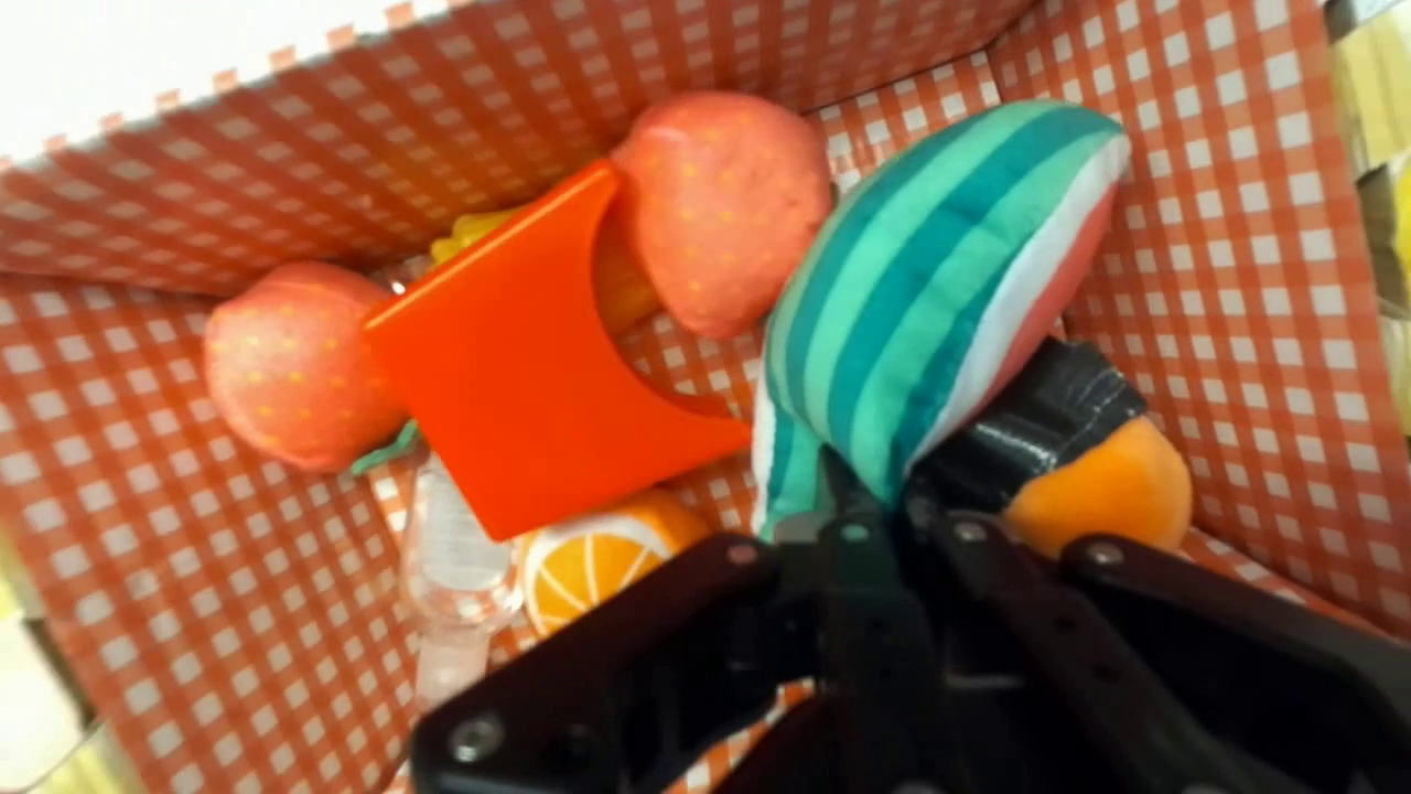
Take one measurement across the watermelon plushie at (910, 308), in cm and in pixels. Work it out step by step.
Physical size ≈ 4.3 cm
Endpoints: (815, 239), (1008, 380)
Size in pixels = √((1008 - 815)² + (380 - 239)²) = 239 px
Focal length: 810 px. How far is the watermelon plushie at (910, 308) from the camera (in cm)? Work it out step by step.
Depth = focal length · physical size / size in pixels = 810 · 4.3 / 239 = 14.6 cm
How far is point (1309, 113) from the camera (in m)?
0.142
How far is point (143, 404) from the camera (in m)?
0.190
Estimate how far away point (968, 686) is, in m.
0.097
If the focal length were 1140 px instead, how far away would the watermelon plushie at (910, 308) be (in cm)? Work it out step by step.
Depth = focal length · physical size / size in pixels = 1140 · 4.3 / 239 = 20.5 cm
